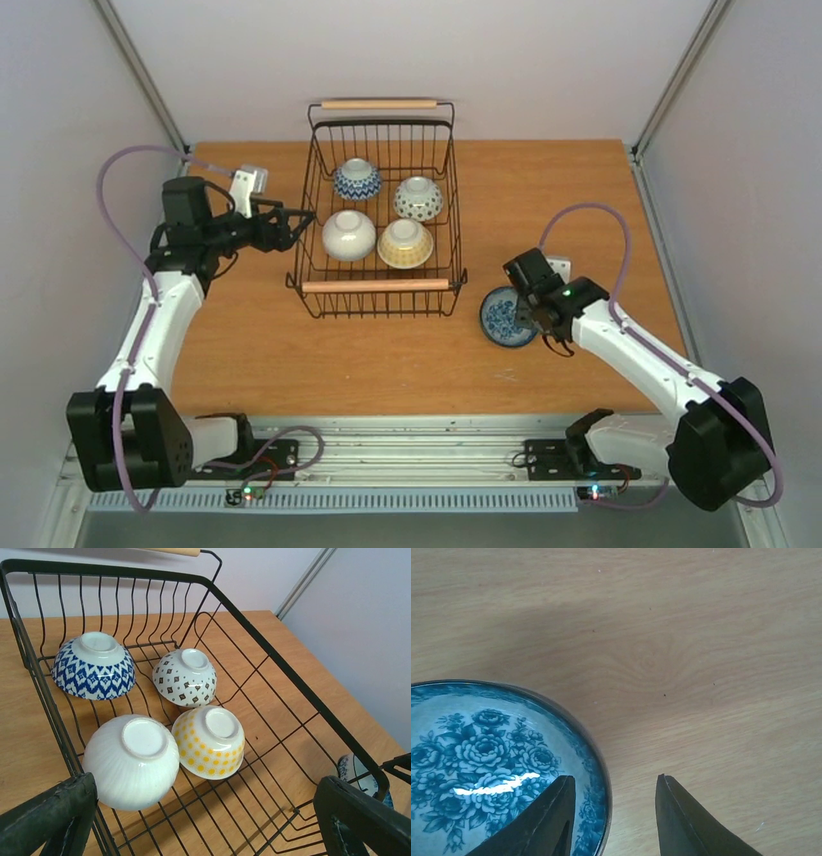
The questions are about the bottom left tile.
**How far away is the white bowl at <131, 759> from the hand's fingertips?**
0.19m

